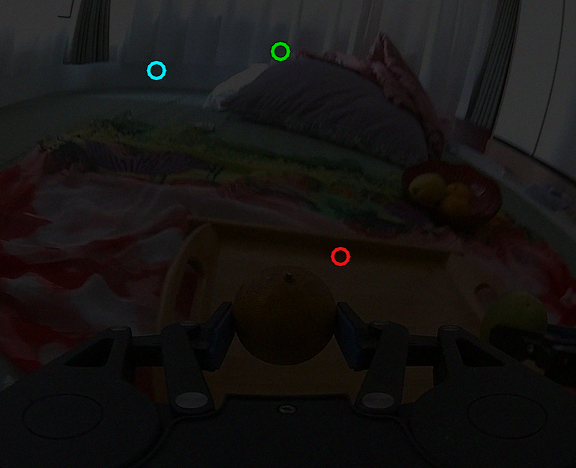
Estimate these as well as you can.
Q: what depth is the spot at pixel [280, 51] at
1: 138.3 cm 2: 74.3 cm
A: 1
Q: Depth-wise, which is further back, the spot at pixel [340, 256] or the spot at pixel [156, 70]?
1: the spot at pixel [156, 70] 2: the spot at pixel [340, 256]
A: 1
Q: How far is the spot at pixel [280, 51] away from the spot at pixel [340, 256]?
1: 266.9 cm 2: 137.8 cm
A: 2
